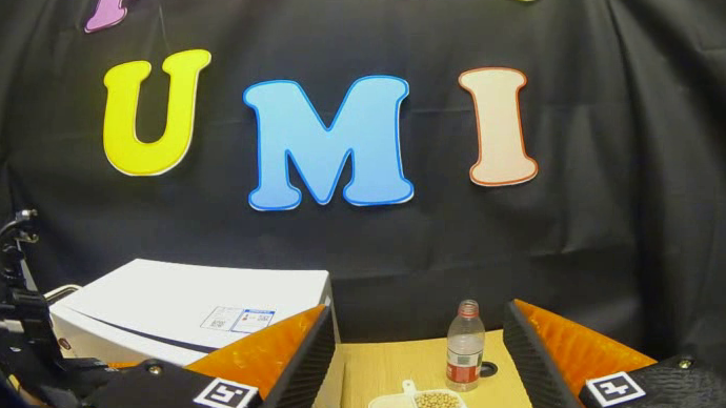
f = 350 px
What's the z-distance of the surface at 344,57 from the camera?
63.7 centimeters
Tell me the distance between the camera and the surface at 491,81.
65.4 centimeters
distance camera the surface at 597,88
62.4 centimeters
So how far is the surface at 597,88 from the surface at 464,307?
65.9 centimeters
